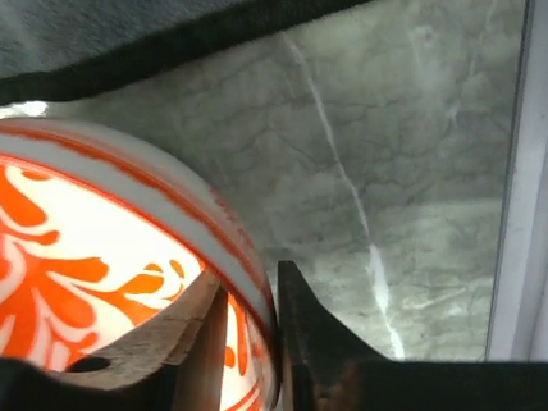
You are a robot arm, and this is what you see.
The range from the camera to the held bowl at pixel 69,251 is seventeen centimetres.
A straight line from pixel 364,314 to the held bowl at pixel 69,251 would be eleven centimetres long.
In this image, the depth of pixel 507,241 is roughly sixteen centimetres.
The estimated depth of pixel 364,314 from the camera is nineteen centimetres.
The real-world distance between pixel 442,58 and pixel 506,332 is approximately eleven centimetres.
